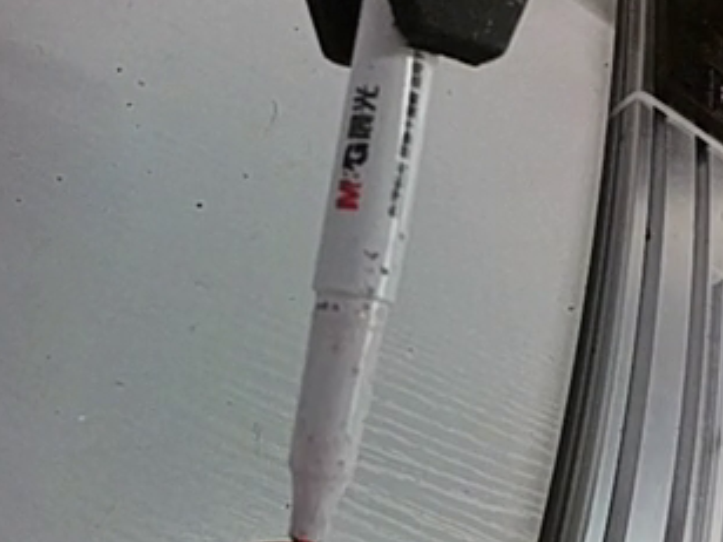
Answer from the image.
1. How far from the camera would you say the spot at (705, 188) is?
38.7 centimeters
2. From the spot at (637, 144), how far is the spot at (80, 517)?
30.4 centimeters
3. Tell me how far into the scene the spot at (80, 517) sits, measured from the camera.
21.2 centimeters
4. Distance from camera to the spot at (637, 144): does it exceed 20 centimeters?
yep
